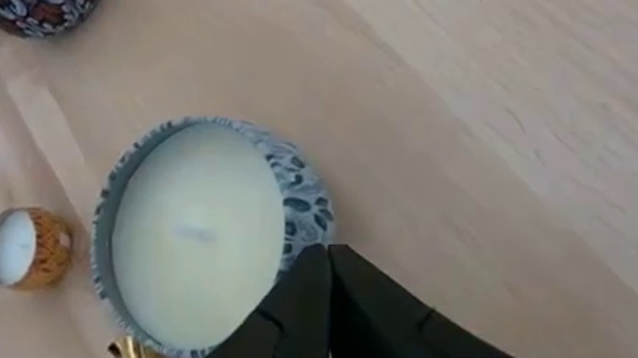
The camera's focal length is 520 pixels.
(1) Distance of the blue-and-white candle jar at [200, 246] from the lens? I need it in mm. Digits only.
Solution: 131
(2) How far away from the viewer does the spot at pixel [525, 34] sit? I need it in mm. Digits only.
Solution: 137
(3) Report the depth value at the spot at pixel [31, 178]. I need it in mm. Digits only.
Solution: 413
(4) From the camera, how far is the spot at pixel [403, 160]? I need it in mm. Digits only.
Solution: 142
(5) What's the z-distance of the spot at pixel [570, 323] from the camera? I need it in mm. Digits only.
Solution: 119
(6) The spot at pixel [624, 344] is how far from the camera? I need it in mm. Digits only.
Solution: 115
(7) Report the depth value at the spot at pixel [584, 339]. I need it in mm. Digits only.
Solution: 118
